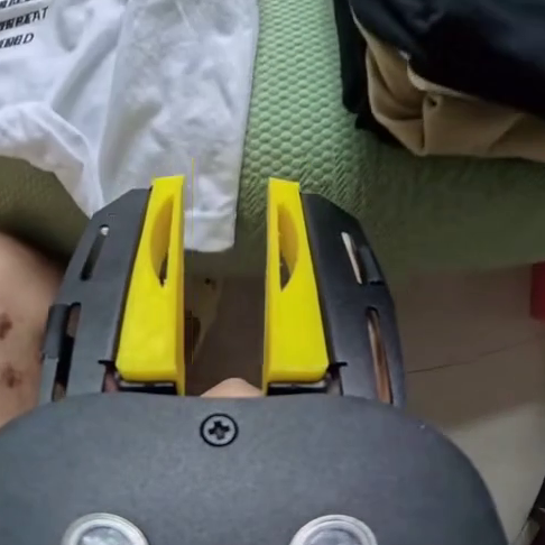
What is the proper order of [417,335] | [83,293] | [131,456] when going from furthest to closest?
1. [417,335]
2. [83,293]
3. [131,456]

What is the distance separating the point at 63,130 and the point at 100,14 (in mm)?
117

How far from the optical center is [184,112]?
18.2cm

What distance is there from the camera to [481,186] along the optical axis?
202 mm

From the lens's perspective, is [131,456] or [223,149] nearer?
[131,456]

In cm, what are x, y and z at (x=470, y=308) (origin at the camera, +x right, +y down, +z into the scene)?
(49.6, 11.4, 72.5)

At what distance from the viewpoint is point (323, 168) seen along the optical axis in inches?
7.54

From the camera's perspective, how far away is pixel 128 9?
17.3 cm

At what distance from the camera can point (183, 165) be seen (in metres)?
0.188

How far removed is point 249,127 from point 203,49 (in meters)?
0.071

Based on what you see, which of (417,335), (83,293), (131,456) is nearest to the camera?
(131,456)

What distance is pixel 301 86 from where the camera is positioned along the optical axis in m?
0.182

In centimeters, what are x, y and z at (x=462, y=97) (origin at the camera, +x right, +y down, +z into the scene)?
(9.4, -7.6, 11.9)

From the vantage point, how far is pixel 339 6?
15.0cm

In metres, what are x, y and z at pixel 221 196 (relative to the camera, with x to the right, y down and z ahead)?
(-0.032, -0.048, 0.192)

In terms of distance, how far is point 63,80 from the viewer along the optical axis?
0.577ft

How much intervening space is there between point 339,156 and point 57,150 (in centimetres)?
20.0

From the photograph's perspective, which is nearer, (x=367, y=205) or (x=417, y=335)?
(x=367, y=205)

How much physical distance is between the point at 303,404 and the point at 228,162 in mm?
166

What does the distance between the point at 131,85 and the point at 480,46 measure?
212mm

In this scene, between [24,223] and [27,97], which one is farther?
[24,223]

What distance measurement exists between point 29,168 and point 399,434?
26.6cm

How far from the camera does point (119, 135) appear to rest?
0.182 meters
